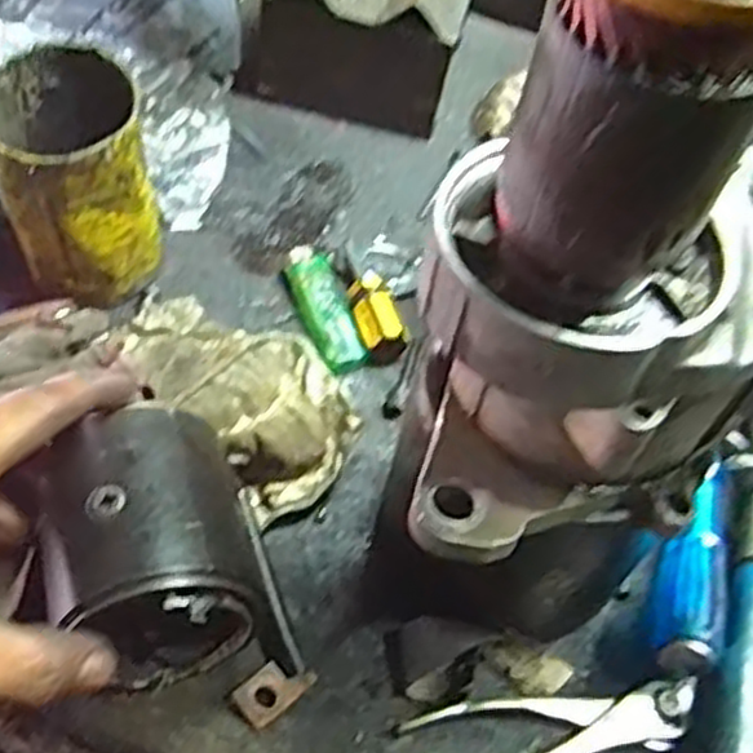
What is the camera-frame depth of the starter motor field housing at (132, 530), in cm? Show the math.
Edges: (90, 415), (182, 676)
Actual span across the view ≈ 10.8 cm
Span in the image = sqrt((182 - 90)^2 + (676 - 415)^2) = 277 px
Focal length ≈ 910 px
Depth = focal length * actual span / span in the image = 910 * 10.8 / 277 = 35.5 cm
